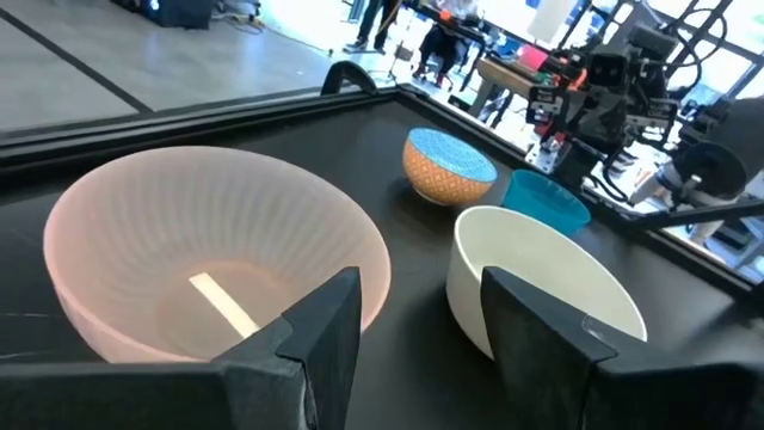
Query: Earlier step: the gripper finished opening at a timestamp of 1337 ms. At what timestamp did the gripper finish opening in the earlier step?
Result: 1337 ms
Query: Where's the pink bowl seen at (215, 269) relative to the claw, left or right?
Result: Left.
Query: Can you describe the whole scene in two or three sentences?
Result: Several bowls and cup-like containers sit on a dark tabletop, with the black fingers of a gripper reaching in from the bottom of the view. Beyond the table is a bright room with a grey floor, people partly in view and a cluster of dark mechanical equipment.
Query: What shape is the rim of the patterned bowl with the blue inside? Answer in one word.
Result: Round
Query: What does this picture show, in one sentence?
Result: A gripper's view of a dark table holding a few differently coloured bowls and containers, with a workspace in the background.
